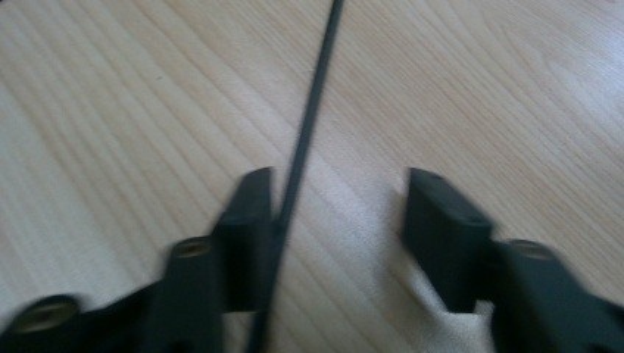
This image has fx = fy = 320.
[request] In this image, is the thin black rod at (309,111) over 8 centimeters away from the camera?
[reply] yes
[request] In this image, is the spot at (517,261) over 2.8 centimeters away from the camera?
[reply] yes
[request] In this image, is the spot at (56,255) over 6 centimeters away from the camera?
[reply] yes
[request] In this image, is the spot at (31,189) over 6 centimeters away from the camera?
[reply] yes
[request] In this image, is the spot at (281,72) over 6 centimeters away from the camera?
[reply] yes
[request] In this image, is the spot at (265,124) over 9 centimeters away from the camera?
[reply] yes
